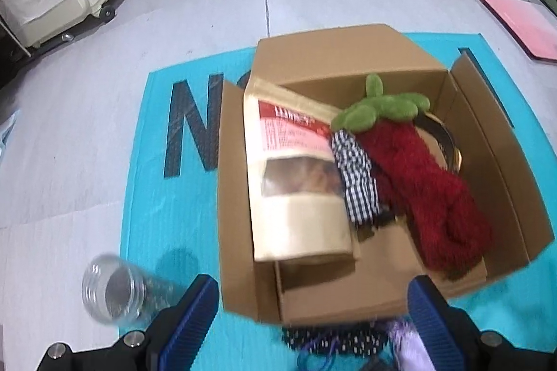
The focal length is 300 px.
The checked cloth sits 285 mm from the camera.
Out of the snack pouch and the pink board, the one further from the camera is the pink board.
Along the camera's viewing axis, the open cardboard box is 240 mm out.
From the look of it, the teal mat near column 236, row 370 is 270 mm from the camera.
